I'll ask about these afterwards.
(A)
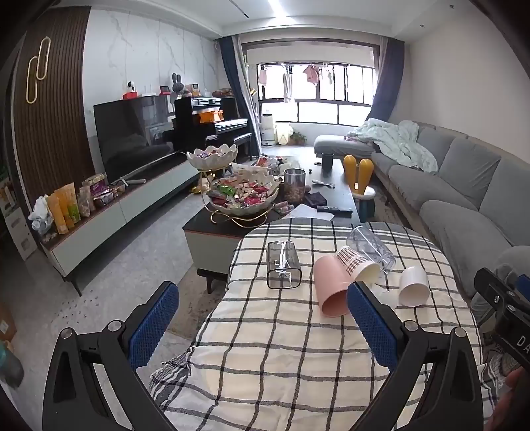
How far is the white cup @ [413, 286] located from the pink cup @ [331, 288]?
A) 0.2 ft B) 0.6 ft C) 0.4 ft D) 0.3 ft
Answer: B) 0.6 ft
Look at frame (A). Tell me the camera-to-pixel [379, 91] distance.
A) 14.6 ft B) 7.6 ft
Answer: B) 7.6 ft
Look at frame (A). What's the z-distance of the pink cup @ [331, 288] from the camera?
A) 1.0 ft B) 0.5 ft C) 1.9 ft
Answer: A) 1.0 ft
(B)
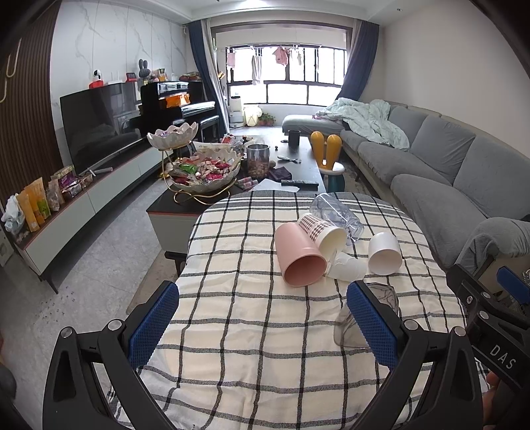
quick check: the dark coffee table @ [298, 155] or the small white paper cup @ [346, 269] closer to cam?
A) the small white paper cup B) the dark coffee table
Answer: A) the small white paper cup
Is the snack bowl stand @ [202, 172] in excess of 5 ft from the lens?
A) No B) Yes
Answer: A) No
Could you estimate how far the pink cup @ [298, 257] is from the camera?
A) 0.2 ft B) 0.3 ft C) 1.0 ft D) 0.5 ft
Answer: C) 1.0 ft
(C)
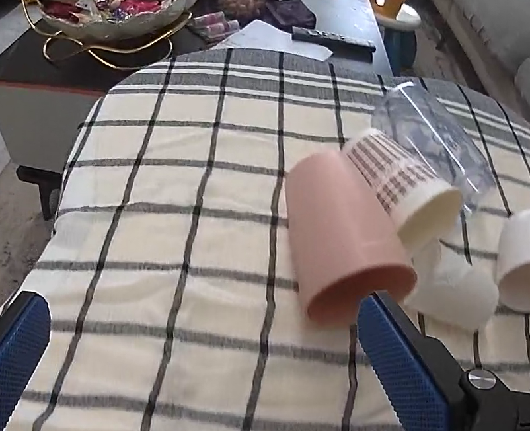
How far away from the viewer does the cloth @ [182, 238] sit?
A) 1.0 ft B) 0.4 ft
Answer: A) 1.0 ft
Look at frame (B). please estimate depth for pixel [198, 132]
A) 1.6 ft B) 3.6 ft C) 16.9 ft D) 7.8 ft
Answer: D) 7.8 ft
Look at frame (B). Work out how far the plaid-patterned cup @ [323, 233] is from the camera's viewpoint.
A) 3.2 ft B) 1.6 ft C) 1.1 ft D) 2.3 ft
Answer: C) 1.1 ft
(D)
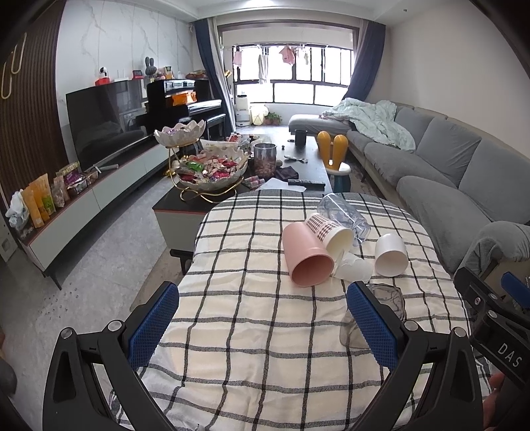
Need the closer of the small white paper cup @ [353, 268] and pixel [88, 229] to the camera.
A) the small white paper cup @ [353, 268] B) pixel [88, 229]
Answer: A) the small white paper cup @ [353, 268]
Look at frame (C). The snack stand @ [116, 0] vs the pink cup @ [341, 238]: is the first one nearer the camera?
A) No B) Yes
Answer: A) No
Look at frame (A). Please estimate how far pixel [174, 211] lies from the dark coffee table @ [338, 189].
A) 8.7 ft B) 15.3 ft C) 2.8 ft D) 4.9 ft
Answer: D) 4.9 ft
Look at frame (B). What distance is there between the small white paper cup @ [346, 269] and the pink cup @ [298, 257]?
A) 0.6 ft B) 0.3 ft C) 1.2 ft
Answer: B) 0.3 ft
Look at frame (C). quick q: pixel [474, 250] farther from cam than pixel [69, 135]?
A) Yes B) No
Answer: B) No
